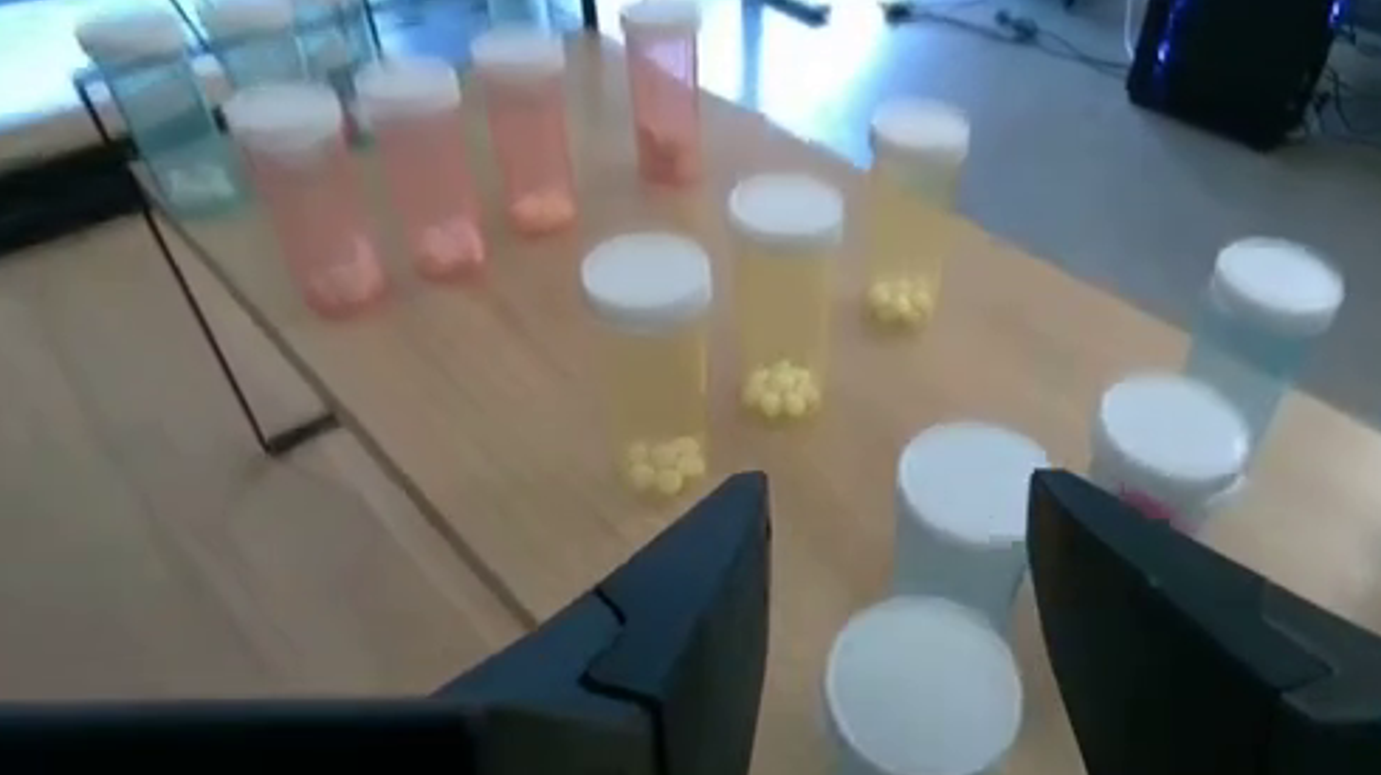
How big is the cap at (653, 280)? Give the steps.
Actual size ≈ 2.6 cm
Edge pixels: (581, 280), (711, 280)
Size in pixels = 711 - 581 = 130 px
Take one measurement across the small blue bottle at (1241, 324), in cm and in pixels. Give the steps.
Actual size ≈ 2.3 cm
Edge pixels: (1208, 304), (1302, 361)
Size in pixels = √((1302 - 1208)² + (361 - 304)²) = 110 px
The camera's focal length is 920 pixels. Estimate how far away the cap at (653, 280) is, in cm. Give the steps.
Distance = focal length · actual size / size in pixels = 920 · 2.6 / 130 = 18.4 cm
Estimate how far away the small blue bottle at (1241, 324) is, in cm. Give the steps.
Distance = focal length · actual size / size in pixels = 920 · 2.3 / 110 = 19.2 cm
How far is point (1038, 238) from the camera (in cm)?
214.9
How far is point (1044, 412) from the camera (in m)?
0.250
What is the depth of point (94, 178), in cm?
55.6
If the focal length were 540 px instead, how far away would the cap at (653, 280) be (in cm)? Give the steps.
Distance = focal length · actual size / size in pixels = 540 · 2.6 / 130 = 10.8 cm
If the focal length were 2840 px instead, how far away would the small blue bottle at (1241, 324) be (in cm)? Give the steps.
Distance = focal length · actual size / size in pixels = 2840 · 2.3 / 110 = 59.4 cm
